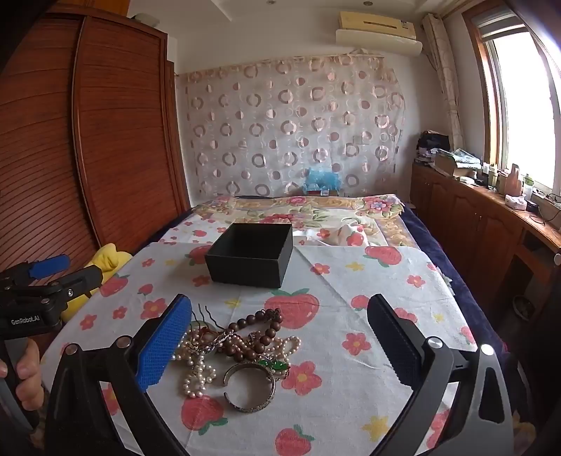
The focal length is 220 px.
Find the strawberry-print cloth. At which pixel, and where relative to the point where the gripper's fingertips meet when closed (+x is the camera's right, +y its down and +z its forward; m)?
(351,281), offset (0.118, 0.038, 0.214)

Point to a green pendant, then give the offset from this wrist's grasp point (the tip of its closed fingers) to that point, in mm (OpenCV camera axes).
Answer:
(275,365), offset (-6, 110, 86)

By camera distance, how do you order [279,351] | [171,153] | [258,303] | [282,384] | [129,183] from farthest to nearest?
1. [171,153]
2. [129,183]
3. [258,303]
4. [279,351]
5. [282,384]

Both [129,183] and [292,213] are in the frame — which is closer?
[129,183]

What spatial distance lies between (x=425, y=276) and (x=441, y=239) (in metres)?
1.523

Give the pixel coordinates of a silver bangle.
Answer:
(251, 388)

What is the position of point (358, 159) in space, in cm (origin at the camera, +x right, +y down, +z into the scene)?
(78.2, -77.3, 196.4)

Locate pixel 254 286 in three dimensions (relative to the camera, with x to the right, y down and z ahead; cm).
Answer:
(-4.2, 8.3, 35.2)

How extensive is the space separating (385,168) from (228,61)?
1.987 meters

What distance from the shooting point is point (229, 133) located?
79.50 inches

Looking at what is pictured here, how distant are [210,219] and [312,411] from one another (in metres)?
1.233

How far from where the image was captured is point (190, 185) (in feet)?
7.670

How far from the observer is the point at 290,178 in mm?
2177

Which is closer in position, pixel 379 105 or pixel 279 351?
pixel 279 351

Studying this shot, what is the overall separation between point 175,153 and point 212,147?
0.893 metres

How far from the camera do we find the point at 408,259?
376mm

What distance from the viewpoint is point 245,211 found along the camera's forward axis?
1.449m

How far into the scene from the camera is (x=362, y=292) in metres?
0.315

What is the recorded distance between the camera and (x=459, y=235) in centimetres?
116.1

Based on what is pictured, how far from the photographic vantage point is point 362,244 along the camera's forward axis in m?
0.785
